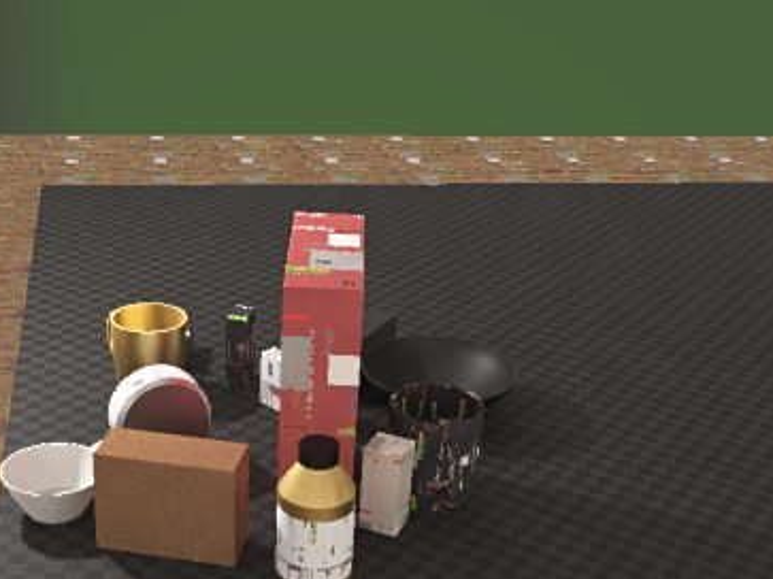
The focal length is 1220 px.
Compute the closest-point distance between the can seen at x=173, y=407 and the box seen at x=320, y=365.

About 6.7 centimetres.

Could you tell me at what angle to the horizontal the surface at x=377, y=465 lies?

About 90 deg.

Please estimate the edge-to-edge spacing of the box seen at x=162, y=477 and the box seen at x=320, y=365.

About 2.3 centimetres.

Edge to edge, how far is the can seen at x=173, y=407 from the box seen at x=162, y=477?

About 6.9 centimetres.

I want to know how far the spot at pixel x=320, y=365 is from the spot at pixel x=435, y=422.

About 20.3 centimetres.

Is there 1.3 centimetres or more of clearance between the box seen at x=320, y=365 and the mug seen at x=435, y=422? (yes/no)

Yes.

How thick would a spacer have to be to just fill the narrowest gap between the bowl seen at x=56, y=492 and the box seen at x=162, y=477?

About 1.0 centimetres.

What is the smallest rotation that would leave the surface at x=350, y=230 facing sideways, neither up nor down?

About 90 deg.

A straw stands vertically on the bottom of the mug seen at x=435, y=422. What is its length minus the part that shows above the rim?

About 7.9 centimetres.

